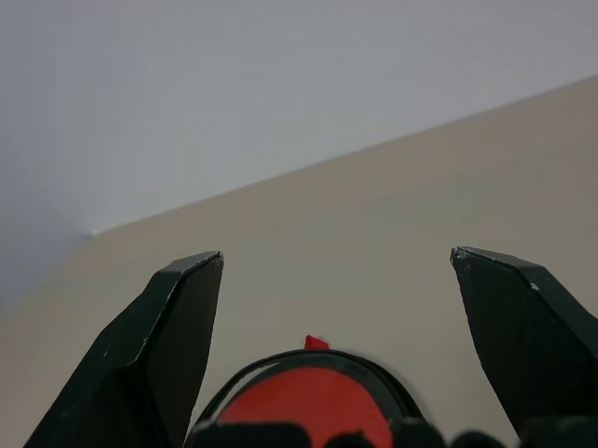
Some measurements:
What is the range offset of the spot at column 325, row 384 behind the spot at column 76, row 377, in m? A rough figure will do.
0.18 m.
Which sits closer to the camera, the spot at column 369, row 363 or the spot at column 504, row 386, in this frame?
The spot at column 504, row 386.
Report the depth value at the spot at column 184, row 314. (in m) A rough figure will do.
0.07 m.
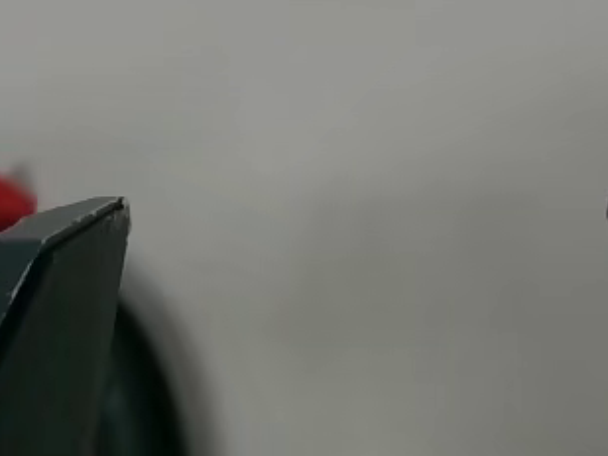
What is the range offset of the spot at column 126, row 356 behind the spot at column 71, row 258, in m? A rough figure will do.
0.11 m.
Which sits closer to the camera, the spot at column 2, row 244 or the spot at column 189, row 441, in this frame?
The spot at column 2, row 244.
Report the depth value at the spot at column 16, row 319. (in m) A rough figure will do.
0.07 m.
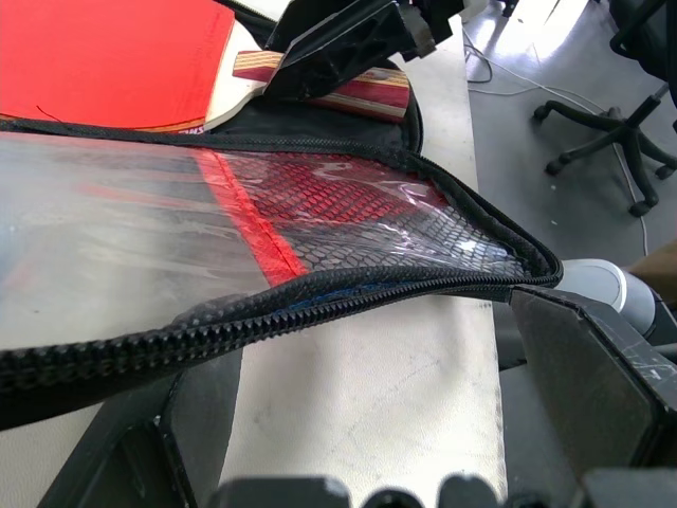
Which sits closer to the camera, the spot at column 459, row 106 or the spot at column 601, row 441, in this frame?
The spot at column 601, row 441.
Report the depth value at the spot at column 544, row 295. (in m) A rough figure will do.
0.09 m.
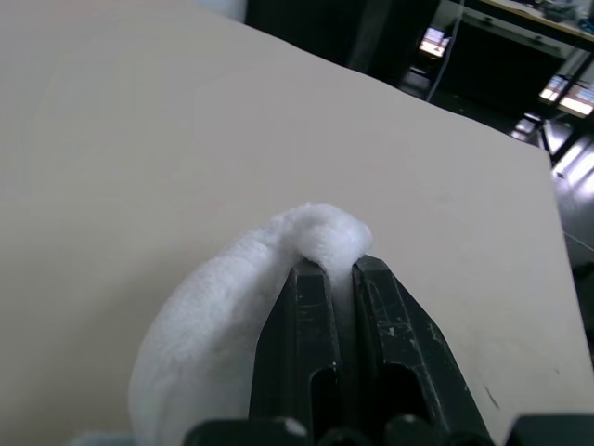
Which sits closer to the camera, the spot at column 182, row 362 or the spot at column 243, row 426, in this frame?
The spot at column 243, row 426.
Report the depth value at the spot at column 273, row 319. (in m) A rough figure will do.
0.07 m.
